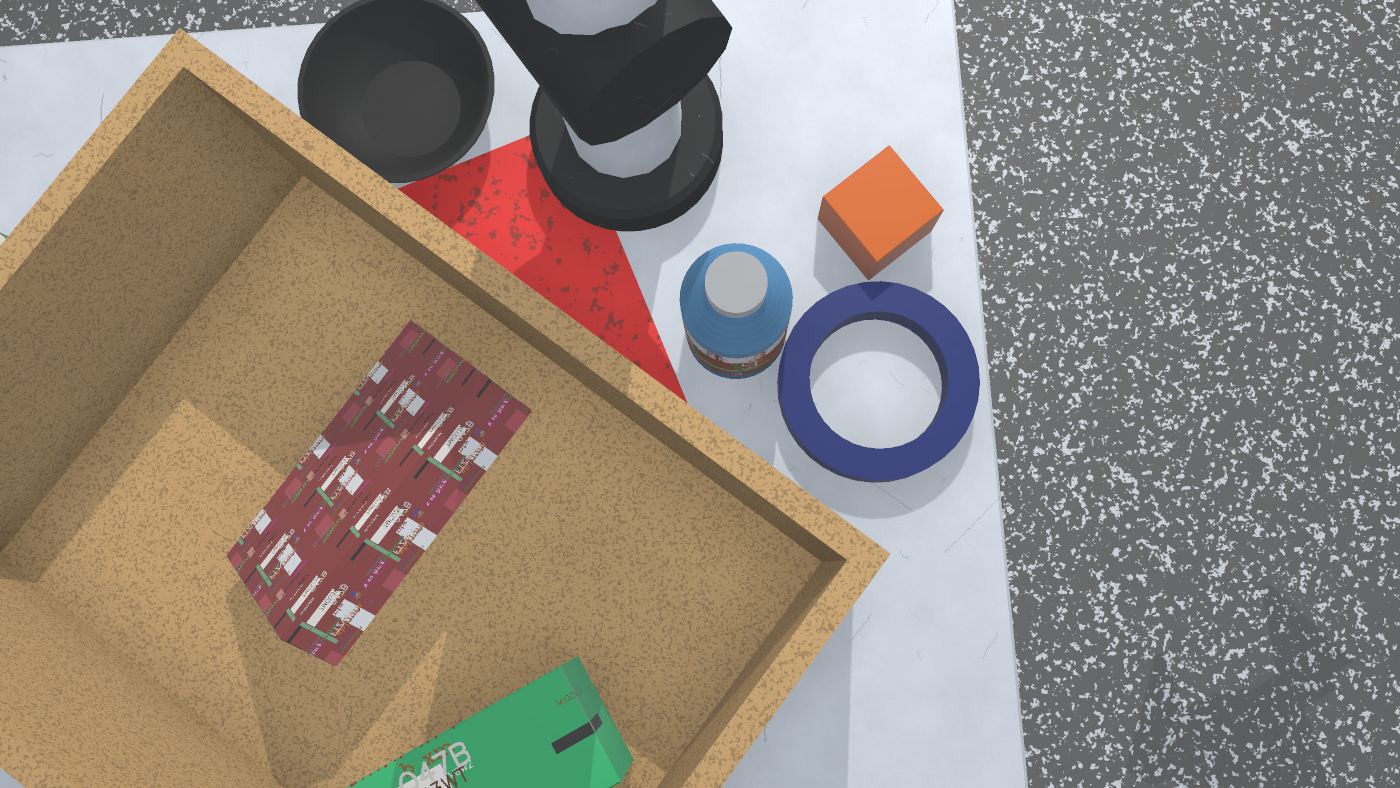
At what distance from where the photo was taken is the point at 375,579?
653mm

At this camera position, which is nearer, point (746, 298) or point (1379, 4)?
point (746, 298)

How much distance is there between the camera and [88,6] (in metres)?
1.451

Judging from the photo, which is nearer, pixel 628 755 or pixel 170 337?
pixel 628 755

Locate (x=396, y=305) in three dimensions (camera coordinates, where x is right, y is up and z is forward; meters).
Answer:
(-0.174, 0.051, 0.750)

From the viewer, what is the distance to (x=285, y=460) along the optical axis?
0.740 metres

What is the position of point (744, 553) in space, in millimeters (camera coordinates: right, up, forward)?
(25, -89, 726)

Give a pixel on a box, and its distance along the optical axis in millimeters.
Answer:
[373, 493], 652 millimeters

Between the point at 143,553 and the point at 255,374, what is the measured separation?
0.386 ft

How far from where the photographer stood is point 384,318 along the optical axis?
29.48 inches

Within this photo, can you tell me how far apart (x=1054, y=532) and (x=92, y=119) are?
0.974 metres

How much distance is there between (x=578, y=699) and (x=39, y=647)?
274 millimetres

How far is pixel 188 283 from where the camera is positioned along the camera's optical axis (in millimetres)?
726

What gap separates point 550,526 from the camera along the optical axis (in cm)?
73.1

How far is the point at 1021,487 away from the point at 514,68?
2.584 feet

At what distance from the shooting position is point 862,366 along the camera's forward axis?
2.431ft

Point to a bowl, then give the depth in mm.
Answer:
(398, 86), 765 mm

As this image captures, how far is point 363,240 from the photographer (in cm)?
75.5

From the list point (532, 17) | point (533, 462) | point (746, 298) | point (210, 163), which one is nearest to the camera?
point (532, 17)
